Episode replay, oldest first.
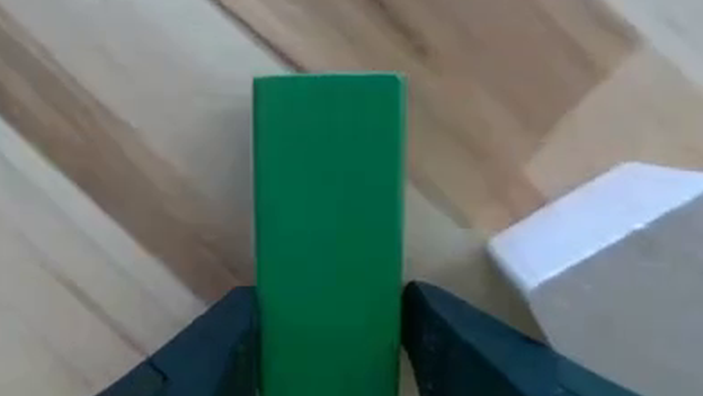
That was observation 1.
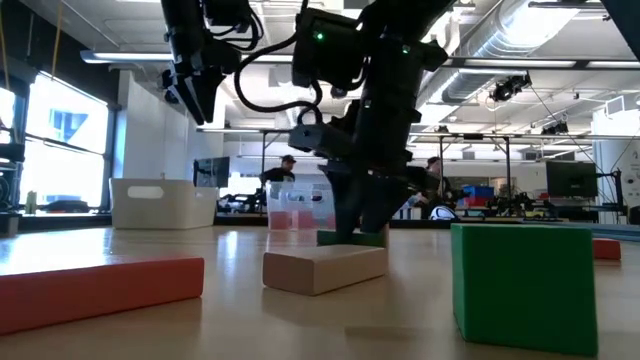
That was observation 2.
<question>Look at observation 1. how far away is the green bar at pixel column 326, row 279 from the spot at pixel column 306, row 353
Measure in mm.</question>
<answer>Approx. 12 mm</answer>
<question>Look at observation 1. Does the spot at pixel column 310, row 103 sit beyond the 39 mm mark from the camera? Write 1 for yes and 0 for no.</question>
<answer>1</answer>
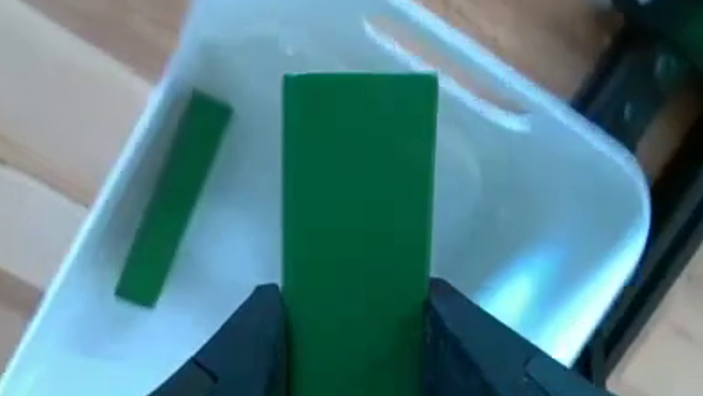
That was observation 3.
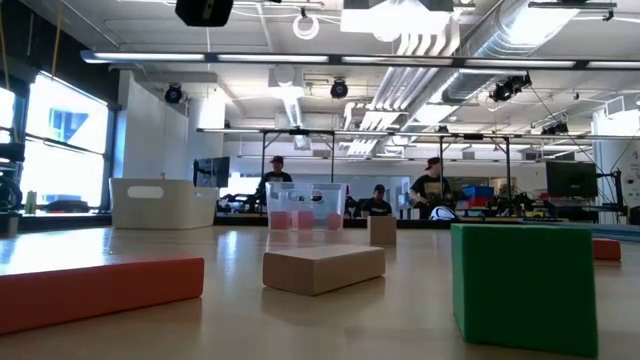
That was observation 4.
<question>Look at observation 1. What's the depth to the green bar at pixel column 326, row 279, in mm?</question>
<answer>Approx. 88 mm</answer>
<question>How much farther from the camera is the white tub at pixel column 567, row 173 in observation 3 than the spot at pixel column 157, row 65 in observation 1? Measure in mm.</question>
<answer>98 mm</answer>
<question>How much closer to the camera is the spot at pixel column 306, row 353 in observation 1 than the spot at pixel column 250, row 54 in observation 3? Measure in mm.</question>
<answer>122 mm</answer>
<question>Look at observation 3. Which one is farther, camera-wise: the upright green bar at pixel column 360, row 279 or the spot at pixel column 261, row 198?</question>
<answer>The spot at pixel column 261, row 198</answer>
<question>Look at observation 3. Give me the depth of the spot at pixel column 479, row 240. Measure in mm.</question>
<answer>Approx. 237 mm</answer>
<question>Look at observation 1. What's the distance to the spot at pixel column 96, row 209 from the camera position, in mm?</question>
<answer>Approx. 93 mm</answer>
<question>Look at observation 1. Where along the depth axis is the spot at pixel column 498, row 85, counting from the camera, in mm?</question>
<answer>Approx. 94 mm</answer>
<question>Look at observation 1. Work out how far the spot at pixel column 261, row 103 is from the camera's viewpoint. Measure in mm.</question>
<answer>Approx. 85 mm</answer>
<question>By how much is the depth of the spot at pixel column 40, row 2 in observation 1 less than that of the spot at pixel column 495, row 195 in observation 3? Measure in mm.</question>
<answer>145 mm</answer>
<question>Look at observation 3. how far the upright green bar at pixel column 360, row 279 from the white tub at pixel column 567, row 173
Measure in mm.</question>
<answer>Approx. 117 mm</answer>
